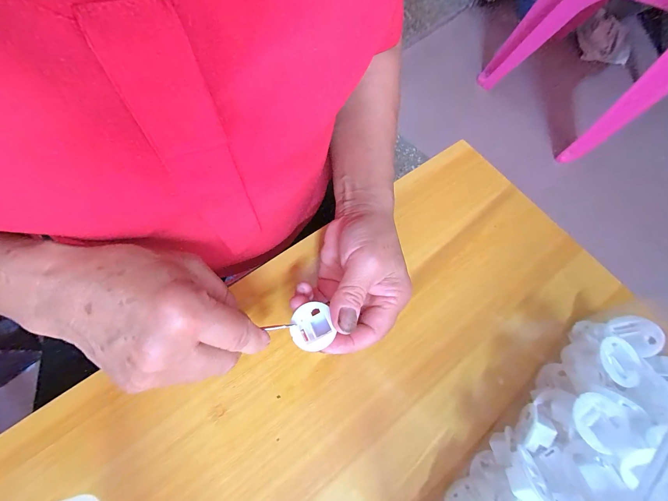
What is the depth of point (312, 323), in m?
0.199
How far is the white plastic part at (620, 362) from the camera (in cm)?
20.2
